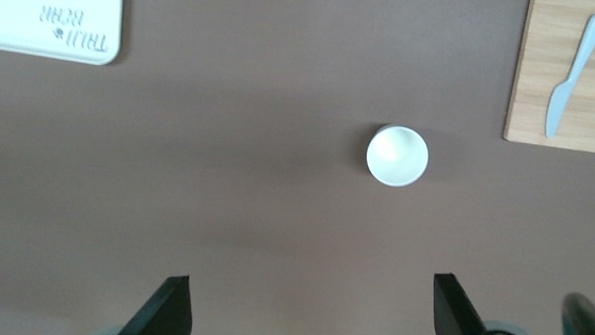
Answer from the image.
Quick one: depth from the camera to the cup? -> I'd estimate 58.6 cm.
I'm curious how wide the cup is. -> 8.5 cm, roughly.
